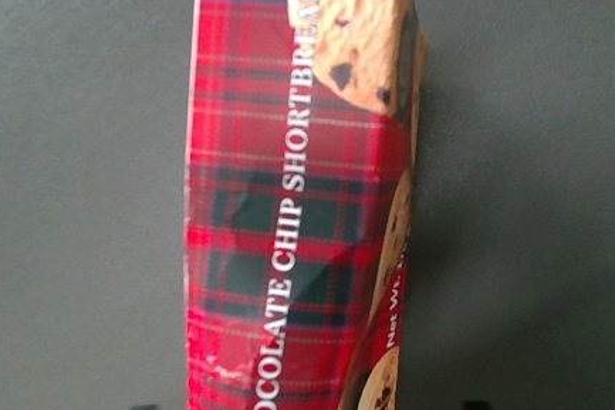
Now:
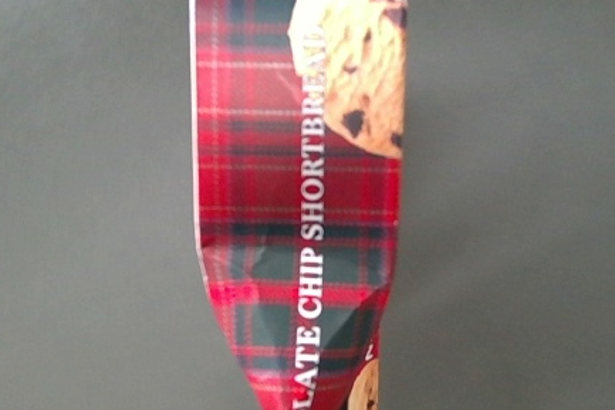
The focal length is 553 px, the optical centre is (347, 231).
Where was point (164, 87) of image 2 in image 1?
[123, 69]
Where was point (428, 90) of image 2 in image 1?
[472, 53]
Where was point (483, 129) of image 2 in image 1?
[551, 103]
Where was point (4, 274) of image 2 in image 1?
out of view
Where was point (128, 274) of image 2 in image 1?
[86, 315]
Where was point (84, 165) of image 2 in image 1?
[27, 175]
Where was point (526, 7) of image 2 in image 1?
out of view
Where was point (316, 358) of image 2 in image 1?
moved
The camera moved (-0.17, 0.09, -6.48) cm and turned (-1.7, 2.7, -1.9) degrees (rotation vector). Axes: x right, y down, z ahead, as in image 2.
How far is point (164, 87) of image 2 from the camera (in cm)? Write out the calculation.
Same point in image 1: (123, 69)
Lens distortion: small
Without the rotation = (123, 69) rotated by (1.7, -2.7, 1.9) degrees = (96, 39)
Disparity in x = 96 − 164 = -68 px
Pixels from centre = 96 − 347 = -251 px
Depth = (focal length × move right − pixels from centre × move ahead) ÷ disparity = (553 × (-0.17) − (-251) × (-6.48)) ÷ (-68) = (-94.01 − 1626.48) ÷ (-68) = -1720.49 ÷ (-68) = 25.3 cm
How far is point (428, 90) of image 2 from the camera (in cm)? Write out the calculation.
Same point in image 1: (472, 53)
Lens distortion: small
Without the rotation = (472, 53) rotated by (1.7, -2.7, 1.9) degrees = (452, 40)
Disparity in y = 40 − 90 = -50 px
Pixels from centre = 40 − 231 = -191 px
Depth = (focal length × move down − pixels from centre × move ahead) ÷ disparity = (553 × 0.09 − (-191) × (-6.48)) ÷ (-50) = (49.77 − 1237.68) ÷ (-50) = -1187.91 ÷ (-50) = 23.8 cm
